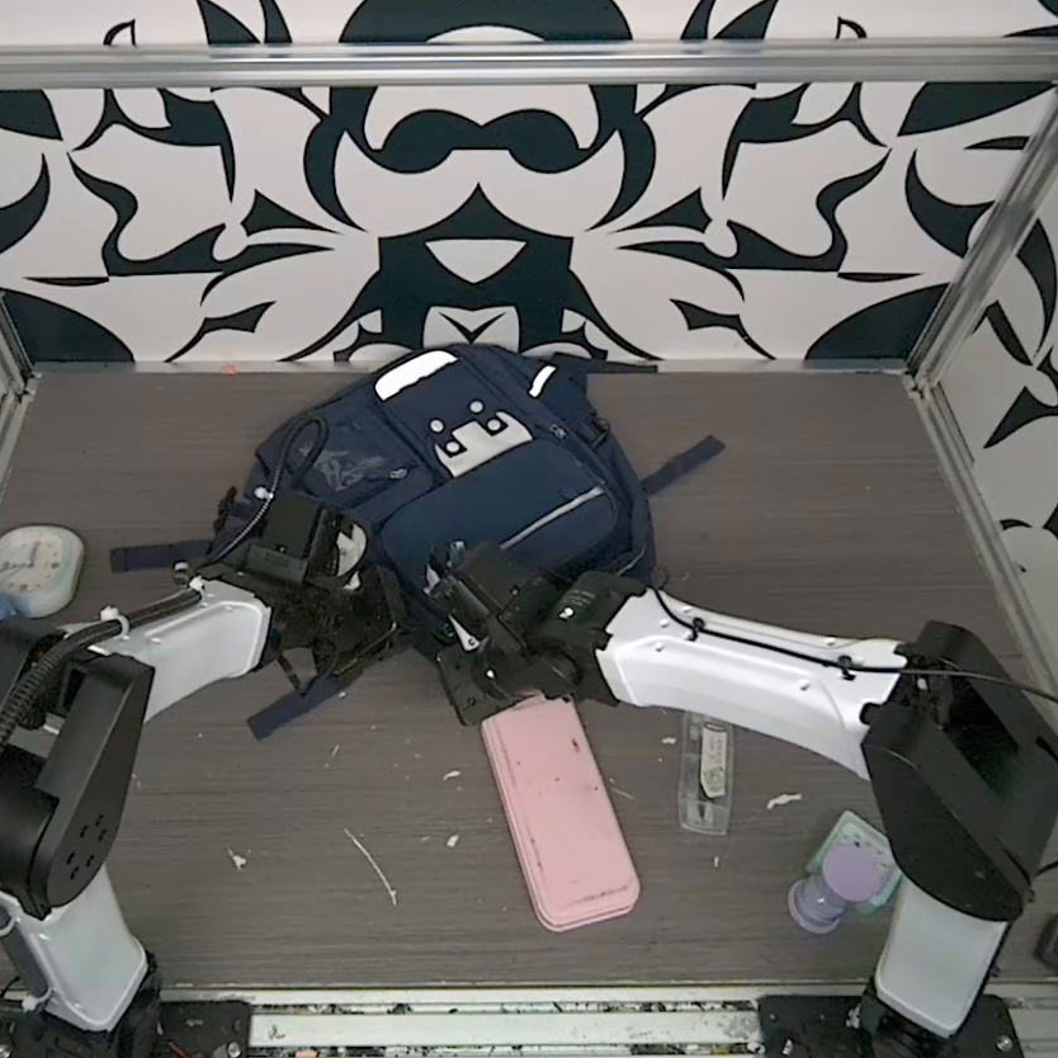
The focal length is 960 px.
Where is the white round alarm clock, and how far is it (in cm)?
(41, 567), 101.1 cm
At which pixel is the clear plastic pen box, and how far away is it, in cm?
(707, 746), 90.6 cm
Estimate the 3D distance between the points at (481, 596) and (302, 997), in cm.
37.5
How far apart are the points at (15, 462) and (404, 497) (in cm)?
51.3
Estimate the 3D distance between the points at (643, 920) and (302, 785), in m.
0.323
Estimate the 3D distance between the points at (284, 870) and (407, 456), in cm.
45.6
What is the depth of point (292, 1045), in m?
0.765
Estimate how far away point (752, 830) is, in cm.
86.8
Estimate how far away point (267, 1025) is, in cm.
77.1
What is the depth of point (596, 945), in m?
0.809
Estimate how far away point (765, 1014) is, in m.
0.771
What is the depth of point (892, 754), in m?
0.465
